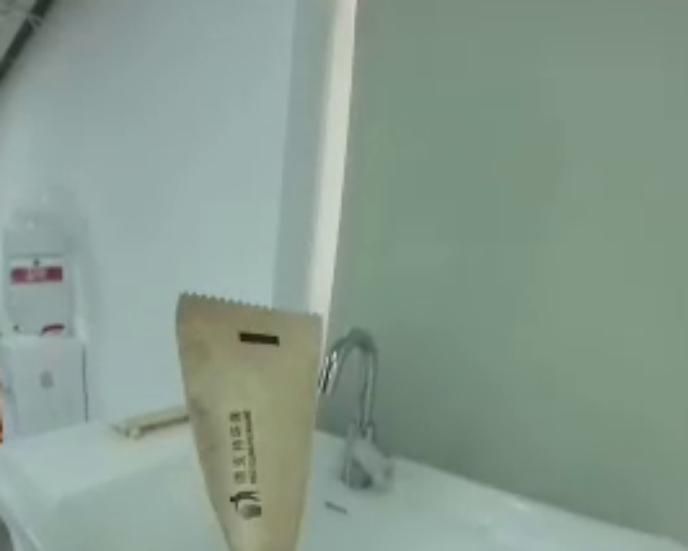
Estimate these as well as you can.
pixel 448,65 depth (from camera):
0.761 metres
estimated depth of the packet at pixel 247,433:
0.105 metres
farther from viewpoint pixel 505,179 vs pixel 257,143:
pixel 257,143
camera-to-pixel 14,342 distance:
1.115 metres
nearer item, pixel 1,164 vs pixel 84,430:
pixel 84,430
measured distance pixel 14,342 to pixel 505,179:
1.561 metres
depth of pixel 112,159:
1.158 metres
